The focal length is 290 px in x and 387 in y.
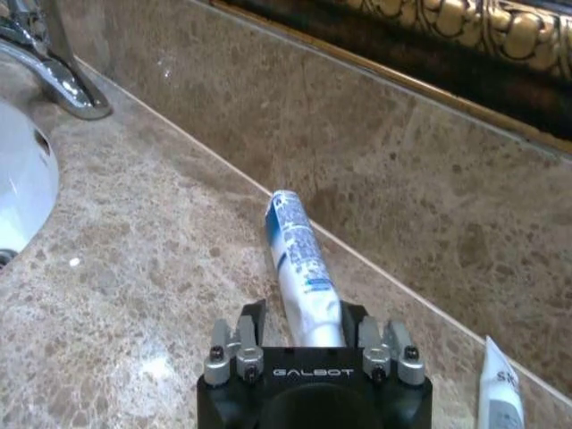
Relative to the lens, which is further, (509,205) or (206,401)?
(509,205)

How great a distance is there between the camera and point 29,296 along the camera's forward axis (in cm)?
20.3

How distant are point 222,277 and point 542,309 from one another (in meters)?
0.245

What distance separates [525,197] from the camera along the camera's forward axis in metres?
0.198

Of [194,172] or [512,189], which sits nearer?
[512,189]

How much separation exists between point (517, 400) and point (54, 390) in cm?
29.0

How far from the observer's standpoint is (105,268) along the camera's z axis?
0.750 feet

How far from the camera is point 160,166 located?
1.084 feet

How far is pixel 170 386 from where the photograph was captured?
7.10 inches

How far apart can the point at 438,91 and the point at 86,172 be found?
33.6cm

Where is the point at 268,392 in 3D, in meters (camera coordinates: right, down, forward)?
(-0.008, 0.051, 0.114)

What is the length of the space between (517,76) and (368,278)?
157mm

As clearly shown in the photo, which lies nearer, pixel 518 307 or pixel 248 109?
pixel 518 307

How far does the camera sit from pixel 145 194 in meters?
0.295

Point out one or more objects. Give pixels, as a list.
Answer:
- white tube [299,263]

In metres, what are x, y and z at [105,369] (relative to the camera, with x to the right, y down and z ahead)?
(-0.114, 0.070, 0.180)

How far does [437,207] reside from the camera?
0.233m

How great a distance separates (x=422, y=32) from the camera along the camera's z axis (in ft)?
0.643
